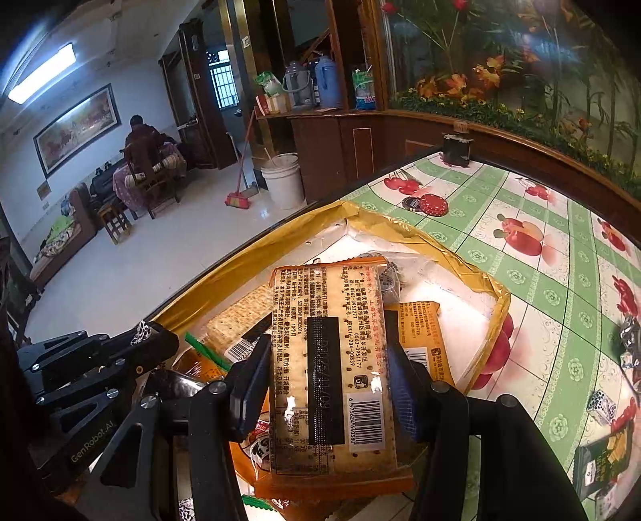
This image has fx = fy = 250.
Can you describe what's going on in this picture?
A gripper is holding a clear-windowed packet of crackers above an open container of snacks on a table with a fruit-patterned cover. Behind it is a home interior with wooden furniture, a framed picture on the wall and a person sitting at another table. A mural of plants and flowers decorates the upper right.
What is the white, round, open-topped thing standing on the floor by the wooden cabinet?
A bucket
Find the distance between the point at (437,206) and the camera.
283 millimeters
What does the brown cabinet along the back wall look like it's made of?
It looks like it is made of wood.
